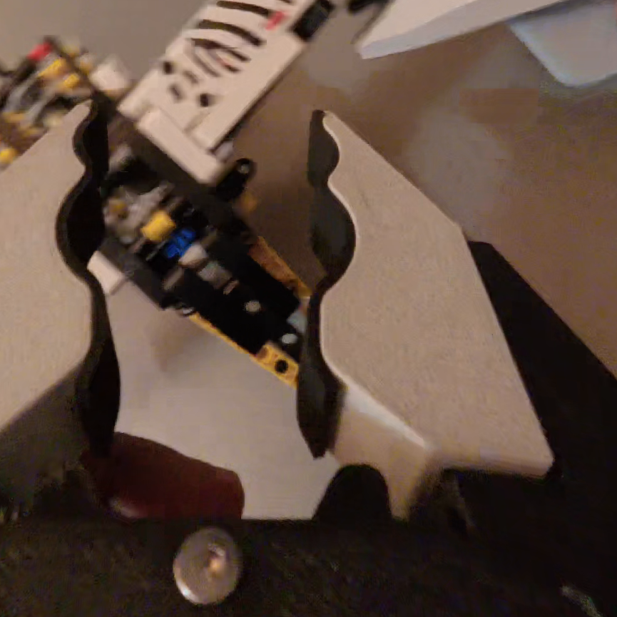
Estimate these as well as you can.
camera-to-zebra-striped model seen at (x=245, y=38) distance (inches) ... 6.8
closest between the spot at (x=587, y=332) and the spot at (x=388, y=299) ... spot at (x=388, y=299)
camera range to the spot at (x=32, y=414) (inches) ... 2.6
real distance the spot at (x=210, y=162) to the zebra-striped model seen at (x=245, y=38) (inches) ... 1.7
the spot at (x=217, y=564) to the spot at (x=151, y=263) straight line (inches) ... 5.3
the spot at (x=210, y=162) observed depth (inches) ... 6.9
camera-to-spot at (x=151, y=263) distance (inches) ... 7.1
camera-to-spot at (x=513, y=484) distance (inches) ... 2.8
